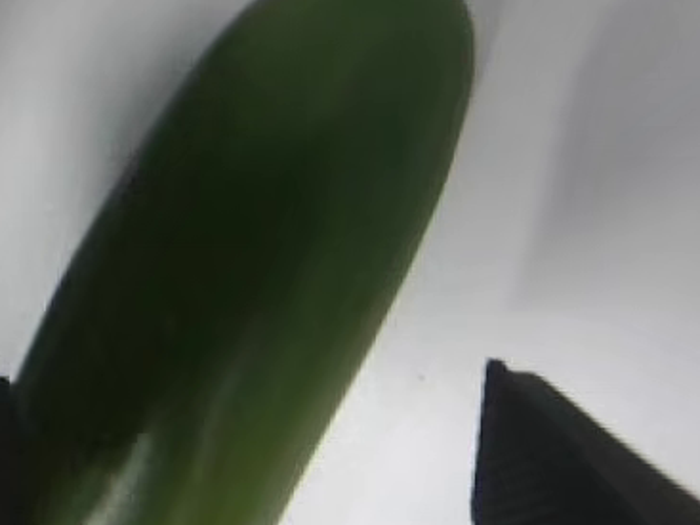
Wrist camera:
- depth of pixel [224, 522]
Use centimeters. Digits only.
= 13.1
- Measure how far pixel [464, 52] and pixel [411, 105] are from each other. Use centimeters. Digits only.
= 1.6
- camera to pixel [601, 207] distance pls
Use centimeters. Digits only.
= 16.0
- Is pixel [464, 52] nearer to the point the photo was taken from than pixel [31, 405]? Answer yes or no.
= no
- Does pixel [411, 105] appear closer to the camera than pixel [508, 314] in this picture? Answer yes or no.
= yes
